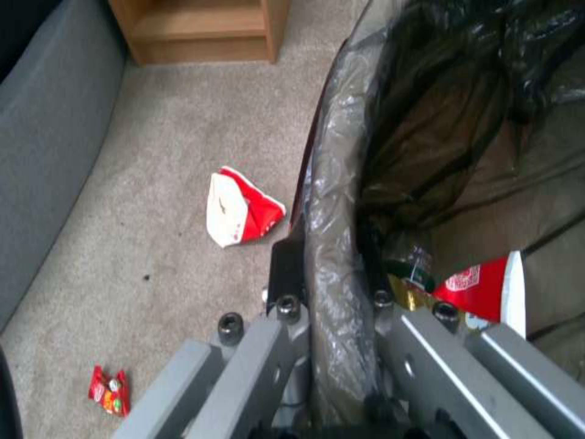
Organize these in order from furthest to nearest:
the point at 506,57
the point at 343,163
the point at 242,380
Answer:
the point at 506,57 > the point at 343,163 > the point at 242,380

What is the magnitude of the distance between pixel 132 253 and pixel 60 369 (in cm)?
16.8

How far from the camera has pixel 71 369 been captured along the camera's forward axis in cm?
46.0

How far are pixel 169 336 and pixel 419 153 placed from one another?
420 mm

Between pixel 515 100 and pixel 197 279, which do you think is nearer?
pixel 515 100

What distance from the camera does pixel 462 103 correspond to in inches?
7.63

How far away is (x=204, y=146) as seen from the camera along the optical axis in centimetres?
66.6

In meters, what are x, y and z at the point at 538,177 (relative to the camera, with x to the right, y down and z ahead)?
(0.175, -0.024, 0.208)

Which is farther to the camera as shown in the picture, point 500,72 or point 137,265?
point 137,265

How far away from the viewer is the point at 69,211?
602mm

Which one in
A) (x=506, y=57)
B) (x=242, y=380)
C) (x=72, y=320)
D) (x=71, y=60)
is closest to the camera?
(x=242, y=380)

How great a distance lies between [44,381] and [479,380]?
1.952ft

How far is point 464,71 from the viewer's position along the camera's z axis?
0.18 metres

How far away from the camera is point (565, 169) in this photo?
7.85 inches

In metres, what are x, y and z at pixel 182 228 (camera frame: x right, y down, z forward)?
(-0.204, 0.008, 0.559)

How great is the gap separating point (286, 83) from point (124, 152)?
1.304 ft

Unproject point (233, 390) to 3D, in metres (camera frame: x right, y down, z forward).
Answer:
(-0.014, 0.031, 0.074)

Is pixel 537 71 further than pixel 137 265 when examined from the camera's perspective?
No

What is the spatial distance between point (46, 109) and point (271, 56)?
0.49 m

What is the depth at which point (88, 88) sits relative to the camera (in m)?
0.64

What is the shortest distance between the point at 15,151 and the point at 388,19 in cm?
62.7

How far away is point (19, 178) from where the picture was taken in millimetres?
504

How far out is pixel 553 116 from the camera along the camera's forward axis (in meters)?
0.19
